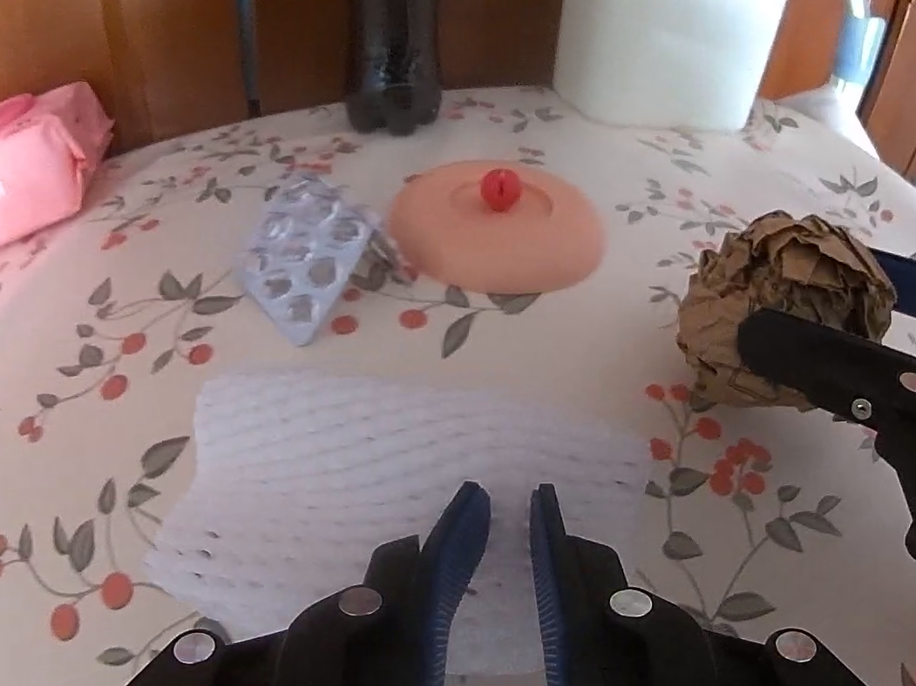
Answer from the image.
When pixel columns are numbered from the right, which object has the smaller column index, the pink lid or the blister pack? the pink lid
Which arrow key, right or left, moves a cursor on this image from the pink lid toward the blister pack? left
